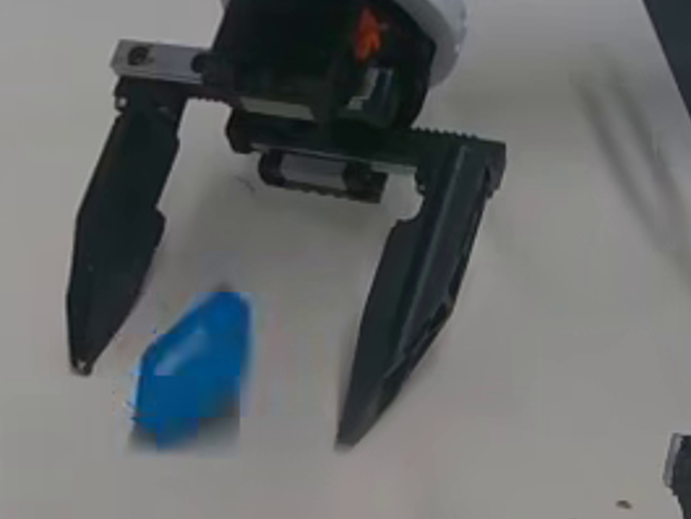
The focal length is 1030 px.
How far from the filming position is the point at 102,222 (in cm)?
28.5

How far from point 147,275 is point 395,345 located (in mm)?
94

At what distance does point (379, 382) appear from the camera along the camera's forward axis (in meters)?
0.26

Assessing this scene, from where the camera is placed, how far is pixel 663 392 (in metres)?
0.28

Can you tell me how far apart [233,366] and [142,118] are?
7.6cm

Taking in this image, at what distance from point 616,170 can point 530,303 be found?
0.281 ft

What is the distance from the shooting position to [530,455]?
258 millimetres

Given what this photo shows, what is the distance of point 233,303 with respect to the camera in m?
0.27

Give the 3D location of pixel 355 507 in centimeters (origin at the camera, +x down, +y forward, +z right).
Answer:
(6.0, 24.4, 0.2)

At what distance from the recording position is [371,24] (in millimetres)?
254

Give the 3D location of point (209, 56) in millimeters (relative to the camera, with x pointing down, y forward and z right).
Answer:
(-49, 257, -34)

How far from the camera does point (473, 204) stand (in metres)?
0.27

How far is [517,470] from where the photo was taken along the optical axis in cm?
25.4

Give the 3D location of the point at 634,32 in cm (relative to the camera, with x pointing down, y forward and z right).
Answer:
(-9.4, 45.8, 12.0)

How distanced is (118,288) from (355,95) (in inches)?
3.49

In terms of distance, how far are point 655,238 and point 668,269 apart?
1.6cm

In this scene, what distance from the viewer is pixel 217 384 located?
0.849 feet

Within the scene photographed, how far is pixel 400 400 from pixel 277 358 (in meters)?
0.04
